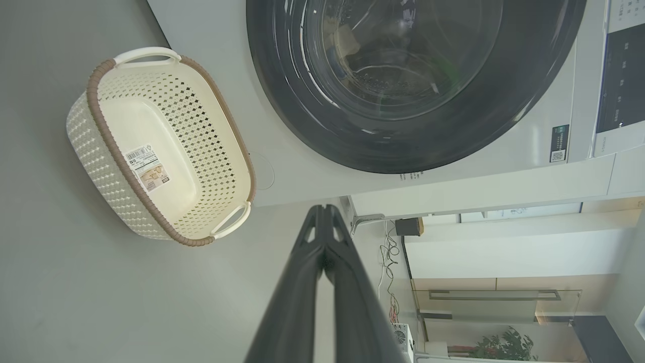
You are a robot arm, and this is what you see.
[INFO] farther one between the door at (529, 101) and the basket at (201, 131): basket
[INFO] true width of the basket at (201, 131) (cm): 24.0
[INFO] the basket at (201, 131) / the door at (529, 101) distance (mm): 570
